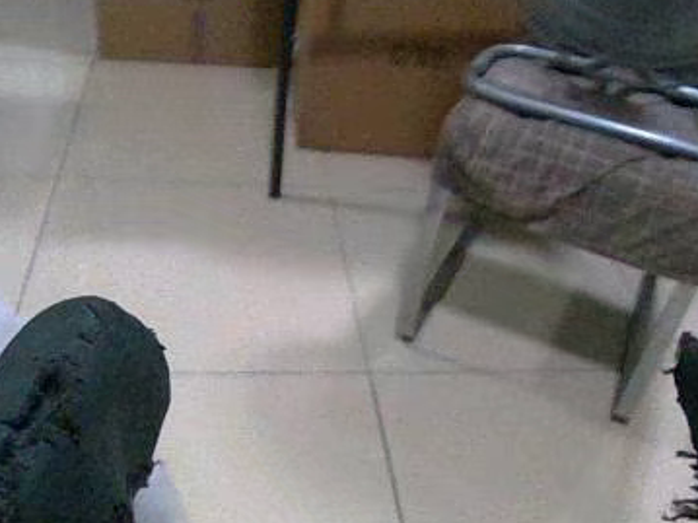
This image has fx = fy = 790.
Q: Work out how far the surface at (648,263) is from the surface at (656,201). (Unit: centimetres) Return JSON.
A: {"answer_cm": 8.7}
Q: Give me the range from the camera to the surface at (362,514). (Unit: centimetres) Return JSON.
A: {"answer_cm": 103.3}
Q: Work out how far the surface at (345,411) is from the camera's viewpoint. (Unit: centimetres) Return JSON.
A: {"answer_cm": 117.8}
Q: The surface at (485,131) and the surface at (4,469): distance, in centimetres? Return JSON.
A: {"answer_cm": 102.1}
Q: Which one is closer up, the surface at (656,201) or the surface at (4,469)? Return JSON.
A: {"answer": "surface at (4,469)"}
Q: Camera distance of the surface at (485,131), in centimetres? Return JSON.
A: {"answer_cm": 104.9}
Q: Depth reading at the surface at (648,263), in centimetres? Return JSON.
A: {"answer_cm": 102.4}
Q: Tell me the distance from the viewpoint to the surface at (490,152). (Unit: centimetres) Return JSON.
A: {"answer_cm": 103.8}
